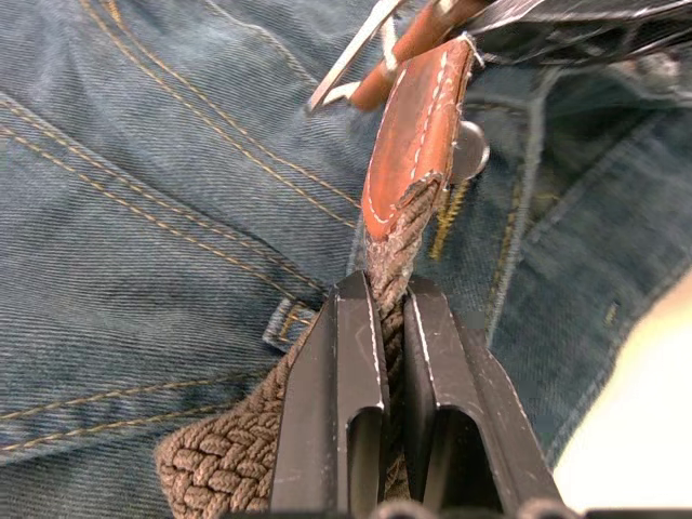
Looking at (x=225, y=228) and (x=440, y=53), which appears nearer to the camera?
(x=440, y=53)

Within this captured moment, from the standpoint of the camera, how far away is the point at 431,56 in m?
0.093

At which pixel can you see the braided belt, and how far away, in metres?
[233,460], 0.077 metres

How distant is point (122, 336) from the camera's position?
102mm

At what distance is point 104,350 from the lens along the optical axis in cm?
10.0

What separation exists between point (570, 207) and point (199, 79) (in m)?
0.129

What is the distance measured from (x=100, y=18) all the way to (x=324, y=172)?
0.308 ft

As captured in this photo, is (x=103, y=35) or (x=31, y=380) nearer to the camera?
(x=31, y=380)

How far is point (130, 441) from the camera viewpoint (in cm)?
9.5

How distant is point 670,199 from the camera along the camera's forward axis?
0.153 meters

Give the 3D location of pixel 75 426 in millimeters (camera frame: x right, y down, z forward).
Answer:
(-60, 38, 94)

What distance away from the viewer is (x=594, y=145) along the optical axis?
0.154 meters

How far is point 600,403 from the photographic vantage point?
12.6cm

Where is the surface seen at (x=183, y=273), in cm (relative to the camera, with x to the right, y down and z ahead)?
(-4.2, 0.4, 11.0)

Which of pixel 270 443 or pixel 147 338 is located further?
pixel 147 338

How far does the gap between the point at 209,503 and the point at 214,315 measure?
0.045m

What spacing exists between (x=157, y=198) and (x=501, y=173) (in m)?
0.101

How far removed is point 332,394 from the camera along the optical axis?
0.062 m
